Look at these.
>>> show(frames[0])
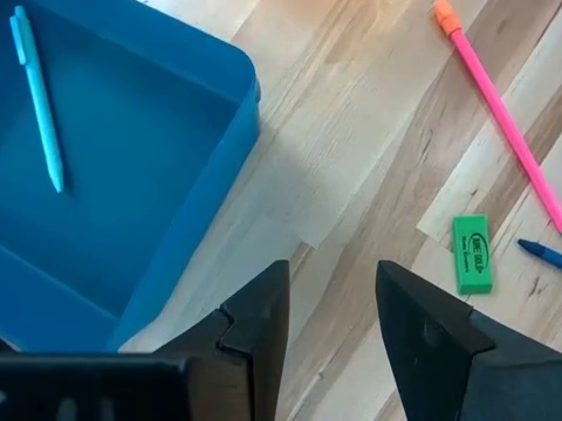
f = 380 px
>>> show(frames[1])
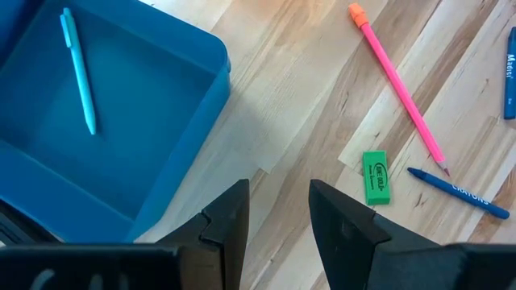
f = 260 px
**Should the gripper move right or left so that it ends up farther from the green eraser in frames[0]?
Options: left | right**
left

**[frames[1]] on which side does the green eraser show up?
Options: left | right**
right

